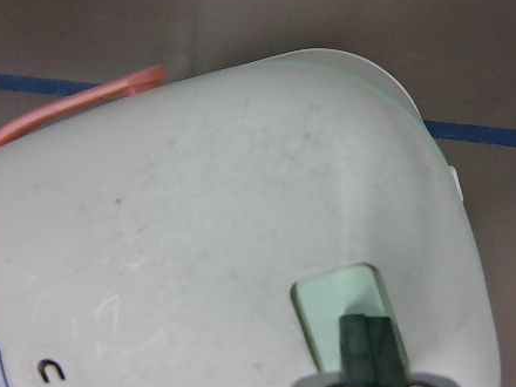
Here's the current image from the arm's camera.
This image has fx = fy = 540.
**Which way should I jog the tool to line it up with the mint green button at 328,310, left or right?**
Left

